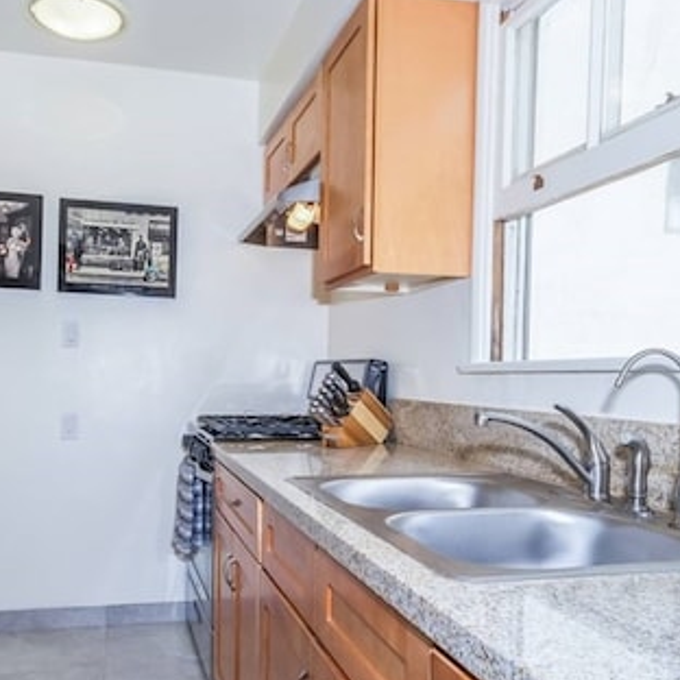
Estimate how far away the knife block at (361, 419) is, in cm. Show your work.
Opposite edges: (322, 427), (392, 427)
Real span ≈ 23.2 cm
Span in pixels = 392 - 322 = 70 px
Focal length ≈ 640 px
Distance from the camera = focal length · real span / span in pixels = 640 · 23.2 / 70 = 212.1 cm
